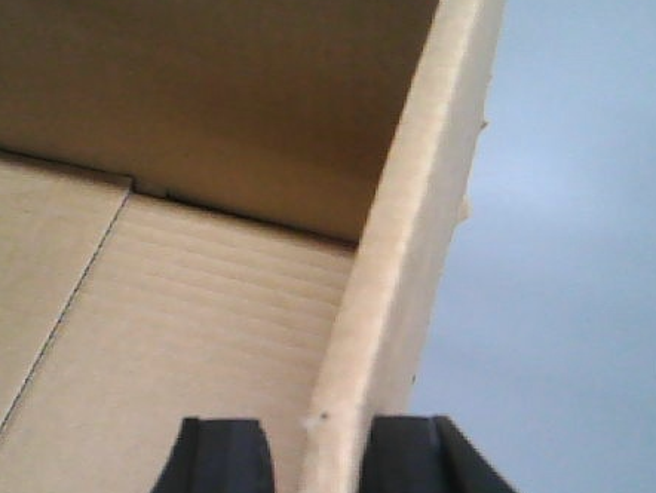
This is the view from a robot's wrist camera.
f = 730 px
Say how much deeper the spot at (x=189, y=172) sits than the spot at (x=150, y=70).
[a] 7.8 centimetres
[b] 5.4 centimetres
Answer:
b
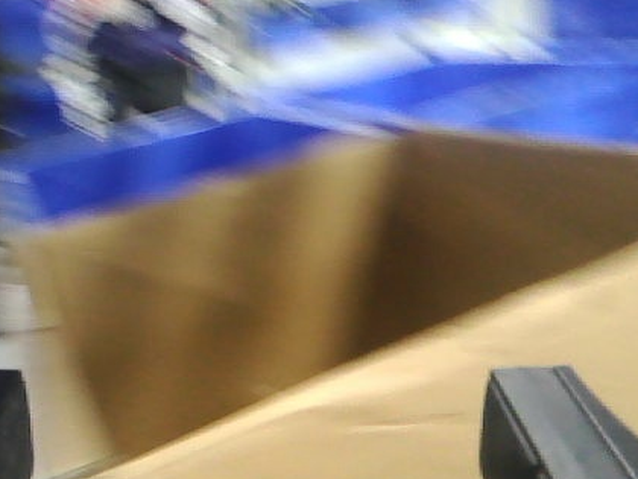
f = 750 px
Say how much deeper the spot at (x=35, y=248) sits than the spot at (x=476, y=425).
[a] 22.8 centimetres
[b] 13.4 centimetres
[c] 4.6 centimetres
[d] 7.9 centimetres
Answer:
a
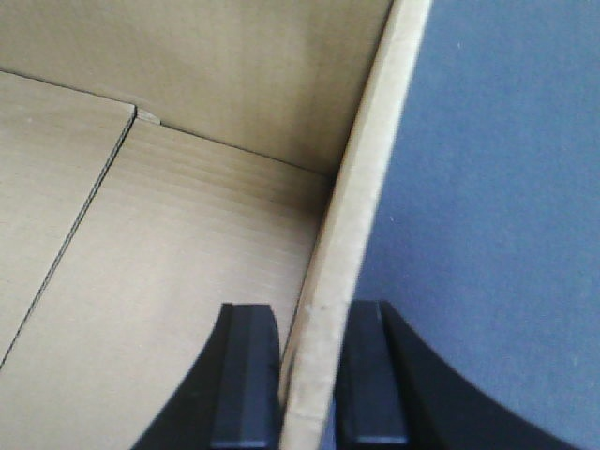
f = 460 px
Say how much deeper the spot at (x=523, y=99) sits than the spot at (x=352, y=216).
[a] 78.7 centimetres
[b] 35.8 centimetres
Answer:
b
